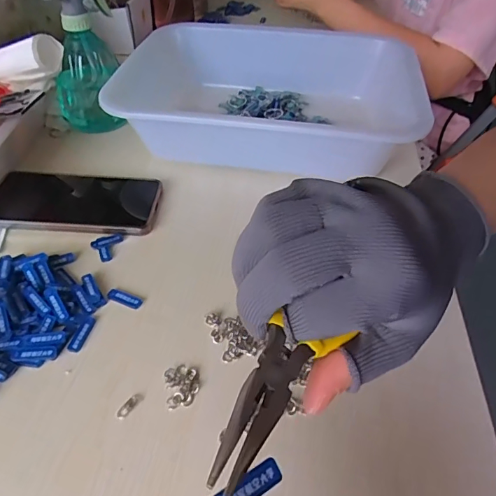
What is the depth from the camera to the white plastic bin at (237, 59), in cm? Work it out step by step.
Opposite edges: (101, 87), (432, 125)
Real span across the line of sight ≈ 41.1 cm
Span in pixels = √((432 − 101)² + (125 − 87)²) = 333 px
Focal length ≈ 430 px
Distance = focal length × real span ÷ span in pixels = 430 × 41.1 ÷ 333 = 53.1 cm
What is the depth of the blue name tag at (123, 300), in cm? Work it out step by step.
Opposite edges: (108, 292), (142, 305)
Real span across the line of sight ≈ 3.0 cm
Span in pixels = √((142 − 108)² + (305 − 292)²) = 36 px
Distance = focal length × real span ÷ span in pixels = 430 × 3.0 ÷ 36 = 35.8 cm
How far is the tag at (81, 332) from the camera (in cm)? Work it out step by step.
Opposite edges: (92, 316), (71, 352)
Real span across the line of sight ≈ 3.2 cm
Span in pixels = √((92 − 71)² + (352 − 316)²) = 42 px
Distance = focal length × real span ÷ span in pixels = 430 × 3.2 ÷ 42 = 32.8 cm
